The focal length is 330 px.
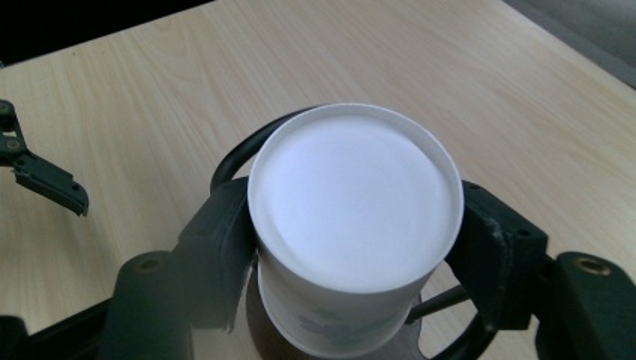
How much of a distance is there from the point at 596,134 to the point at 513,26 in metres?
0.15

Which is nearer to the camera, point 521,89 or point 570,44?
point 521,89

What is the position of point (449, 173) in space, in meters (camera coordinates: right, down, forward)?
(0.034, -0.002, 0.082)

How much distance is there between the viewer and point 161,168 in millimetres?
255

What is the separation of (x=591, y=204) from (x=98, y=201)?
0.37 m

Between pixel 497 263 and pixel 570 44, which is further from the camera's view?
pixel 570 44

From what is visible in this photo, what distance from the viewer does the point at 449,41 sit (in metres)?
0.33

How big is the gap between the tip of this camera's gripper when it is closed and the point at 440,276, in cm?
14.0

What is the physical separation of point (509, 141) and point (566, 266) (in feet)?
0.79

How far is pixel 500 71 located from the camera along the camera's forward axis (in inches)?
12.29

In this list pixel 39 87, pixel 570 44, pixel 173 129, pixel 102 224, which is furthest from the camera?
pixel 570 44

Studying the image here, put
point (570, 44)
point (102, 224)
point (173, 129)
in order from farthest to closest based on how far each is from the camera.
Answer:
1. point (570, 44)
2. point (173, 129)
3. point (102, 224)

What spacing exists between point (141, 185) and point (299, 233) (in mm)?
215

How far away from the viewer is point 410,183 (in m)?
0.08

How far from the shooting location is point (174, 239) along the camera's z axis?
226 mm

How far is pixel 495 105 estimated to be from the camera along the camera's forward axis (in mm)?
289

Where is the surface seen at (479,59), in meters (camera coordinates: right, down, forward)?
(0.161, -0.120, 0.320)

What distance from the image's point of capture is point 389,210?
0.08 metres

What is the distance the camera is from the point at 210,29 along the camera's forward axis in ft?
1.12

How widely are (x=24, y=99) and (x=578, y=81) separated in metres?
0.51

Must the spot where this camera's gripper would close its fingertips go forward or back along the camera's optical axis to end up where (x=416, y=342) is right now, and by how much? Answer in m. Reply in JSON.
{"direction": "forward", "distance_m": 0.078}

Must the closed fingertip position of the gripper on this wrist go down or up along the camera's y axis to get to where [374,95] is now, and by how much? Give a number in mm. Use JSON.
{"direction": "up", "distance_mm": 86}

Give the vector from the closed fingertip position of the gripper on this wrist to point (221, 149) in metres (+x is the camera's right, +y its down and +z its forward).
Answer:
(-0.087, -0.034, 0.152)

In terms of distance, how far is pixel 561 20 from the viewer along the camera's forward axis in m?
1.39

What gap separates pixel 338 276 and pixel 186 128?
0.795ft

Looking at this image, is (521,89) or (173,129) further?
(521,89)

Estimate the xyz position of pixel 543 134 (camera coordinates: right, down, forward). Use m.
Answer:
(0.193, -0.039, 0.274)
